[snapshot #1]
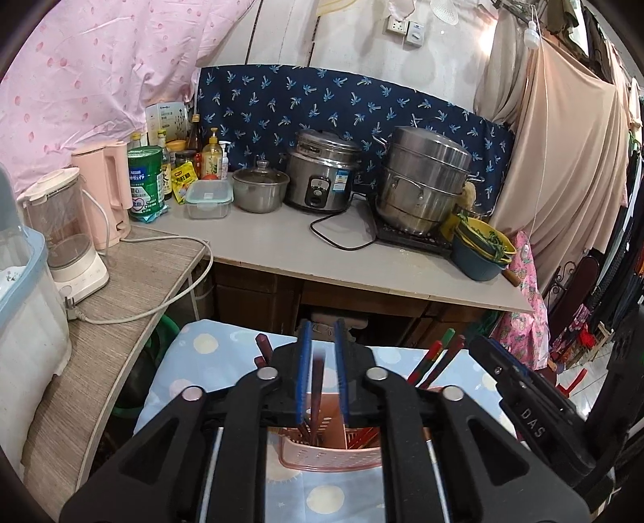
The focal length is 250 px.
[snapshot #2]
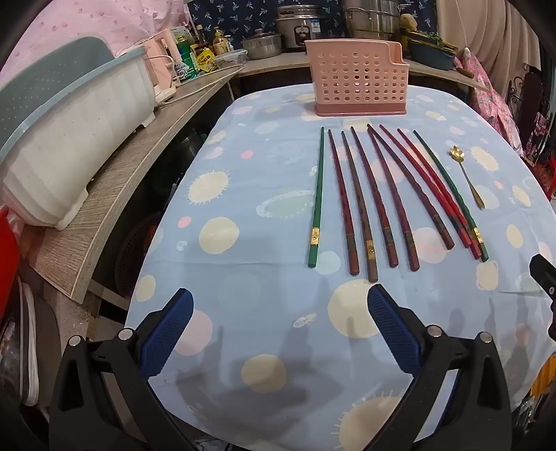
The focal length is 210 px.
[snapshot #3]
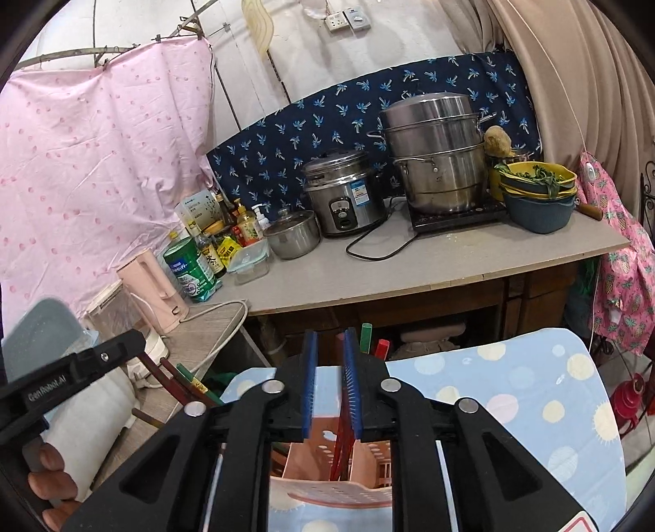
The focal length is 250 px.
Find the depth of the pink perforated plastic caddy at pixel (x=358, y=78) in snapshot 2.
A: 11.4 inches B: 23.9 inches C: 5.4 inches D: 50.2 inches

A

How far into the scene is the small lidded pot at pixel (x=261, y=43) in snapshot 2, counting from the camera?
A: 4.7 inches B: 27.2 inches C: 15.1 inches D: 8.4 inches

B

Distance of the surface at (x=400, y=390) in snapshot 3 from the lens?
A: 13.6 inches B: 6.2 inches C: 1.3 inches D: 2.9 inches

D

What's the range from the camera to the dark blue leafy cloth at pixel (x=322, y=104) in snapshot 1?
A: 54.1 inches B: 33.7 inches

B

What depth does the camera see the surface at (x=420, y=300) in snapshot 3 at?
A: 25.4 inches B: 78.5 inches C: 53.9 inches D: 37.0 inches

A

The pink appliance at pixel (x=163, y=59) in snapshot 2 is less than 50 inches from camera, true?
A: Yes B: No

A

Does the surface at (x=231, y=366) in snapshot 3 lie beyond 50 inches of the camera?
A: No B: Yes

A

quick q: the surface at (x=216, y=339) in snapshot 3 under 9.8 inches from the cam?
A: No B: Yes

A

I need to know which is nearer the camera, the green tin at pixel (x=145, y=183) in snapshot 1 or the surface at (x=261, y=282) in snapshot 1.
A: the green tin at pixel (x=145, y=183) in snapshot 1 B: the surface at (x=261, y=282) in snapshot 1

A

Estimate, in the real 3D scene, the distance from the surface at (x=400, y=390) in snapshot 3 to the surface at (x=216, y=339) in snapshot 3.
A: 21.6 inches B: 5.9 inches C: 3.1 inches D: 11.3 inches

A

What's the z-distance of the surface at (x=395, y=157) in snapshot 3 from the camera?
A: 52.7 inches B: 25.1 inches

B

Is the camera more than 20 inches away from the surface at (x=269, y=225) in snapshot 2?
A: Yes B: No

B

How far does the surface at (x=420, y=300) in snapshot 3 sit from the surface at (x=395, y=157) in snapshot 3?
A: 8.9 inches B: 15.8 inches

B

